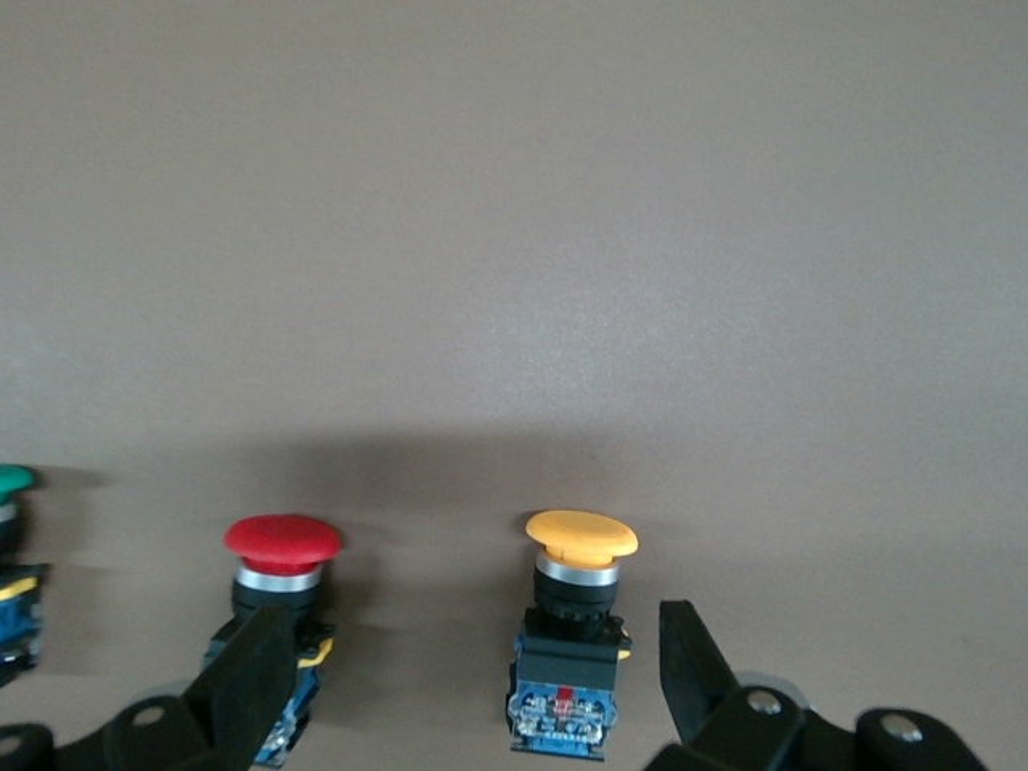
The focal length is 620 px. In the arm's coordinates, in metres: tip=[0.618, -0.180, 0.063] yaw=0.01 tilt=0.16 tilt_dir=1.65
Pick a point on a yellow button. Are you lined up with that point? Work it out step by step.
Yellow button: pixel (580, 627)
Where the gripper would land: (490, 552)
Gap right in the picture ≈ 0.033 m
Gap up in the picture ≈ -0.021 m
Picture right, in the arm's axes = (cos(yaw), sin(yaw)) = (cos(0.01), sin(0.01)) = (1.000, 0.010)
Picture up, in the arm's axes = (-sin(yaw), cos(yaw)) = (-0.010, 1.000)
Move = gap right × picture right + gap up × picture up = 0.033 × (1.000, 0.010) + (-0.021) × (-0.010, 1.000) = (0.033, -0.021) m
Goal = tip + move = (0.618, -0.180) + (0.033, -0.021) = (0.651, -0.201) m
Distance to move = √(0.033² + (-0.021)²) = 0.039 m
Lined up (within 0.02 m)? 0.039 ≥ 0.02, so no
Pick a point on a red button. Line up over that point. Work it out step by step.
Red button: pixel (283, 588)
Where the gripper would land: (490, 552)
Gap right in the picture ≈ -0.071 m
Gap up in the picture ≈ -0.007 m
Picture right, in the arm's axes = (cos(yaw), sin(yaw)) = (cos(0.01), sin(0.01)) = (1.000, 0.010)
Picture up, in the arm's axes = (-sin(yaw), cos(yaw)) = (-0.010, 1.000)
Move = gap right × picture right + gap up × picture up = -0.071 × (1.000, 0.010) + (-0.007) × (-0.010, 1.000) = (-0.071, -0.008) m
Goal = tip + move = (0.618, -0.180) + (-0.071, -0.008) = (0.547, -0.188) m
Distance to move = √((-0.071)² + (-0.008)²) = 0.071 m
Lined up before moving (within 0.02 m)? 0.071 ≥ 0.02, so no
